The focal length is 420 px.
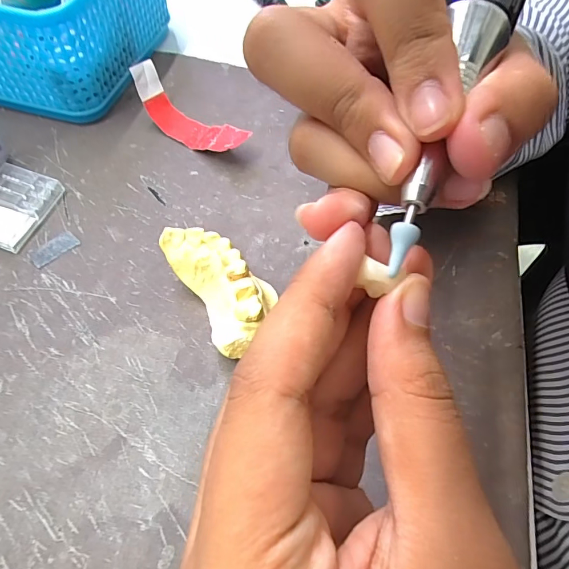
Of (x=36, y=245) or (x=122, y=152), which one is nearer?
(x=36, y=245)

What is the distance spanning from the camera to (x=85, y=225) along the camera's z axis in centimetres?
21.8

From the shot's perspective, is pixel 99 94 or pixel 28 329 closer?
pixel 28 329

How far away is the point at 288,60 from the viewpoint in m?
0.10

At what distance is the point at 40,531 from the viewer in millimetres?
151

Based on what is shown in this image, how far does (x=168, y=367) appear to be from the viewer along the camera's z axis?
18.4 cm

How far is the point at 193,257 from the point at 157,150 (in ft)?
0.30

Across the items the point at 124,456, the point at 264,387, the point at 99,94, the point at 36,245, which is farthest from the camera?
the point at 99,94

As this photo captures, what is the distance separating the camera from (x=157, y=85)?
254 millimetres

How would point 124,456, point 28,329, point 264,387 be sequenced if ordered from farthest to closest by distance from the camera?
1. point 28,329
2. point 124,456
3. point 264,387

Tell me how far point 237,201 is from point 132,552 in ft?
0.55

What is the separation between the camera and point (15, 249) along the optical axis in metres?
0.21

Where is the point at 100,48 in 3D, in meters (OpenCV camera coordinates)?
(-0.105, -0.135, 0.237)

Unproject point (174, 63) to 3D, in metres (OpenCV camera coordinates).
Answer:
(-0.077, -0.154, 0.290)

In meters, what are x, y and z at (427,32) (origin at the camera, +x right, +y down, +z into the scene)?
(0.030, -0.053, 0.088)

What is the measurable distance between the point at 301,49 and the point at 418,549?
0.352 ft

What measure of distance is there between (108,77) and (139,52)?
0.04 m

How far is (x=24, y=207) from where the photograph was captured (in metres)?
0.21

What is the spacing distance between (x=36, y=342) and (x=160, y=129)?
0.14 metres

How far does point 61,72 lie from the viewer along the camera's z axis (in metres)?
0.23

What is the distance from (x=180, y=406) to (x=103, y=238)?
9.8 centimetres

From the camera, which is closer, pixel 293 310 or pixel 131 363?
pixel 293 310

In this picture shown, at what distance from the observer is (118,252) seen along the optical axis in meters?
0.21
